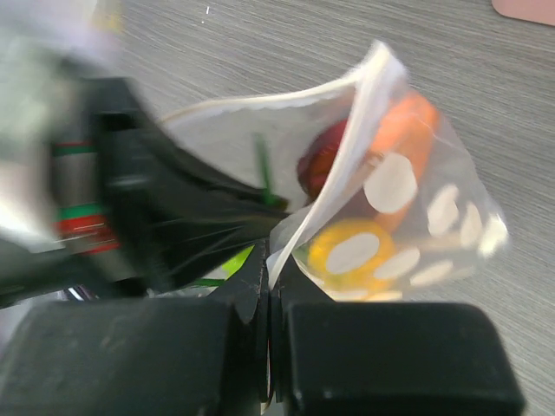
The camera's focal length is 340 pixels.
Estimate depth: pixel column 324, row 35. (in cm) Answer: Around 40 cm.
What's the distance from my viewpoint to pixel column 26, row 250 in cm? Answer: Roughly 11 cm.
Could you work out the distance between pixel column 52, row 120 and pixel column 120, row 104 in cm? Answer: Just about 2 cm.
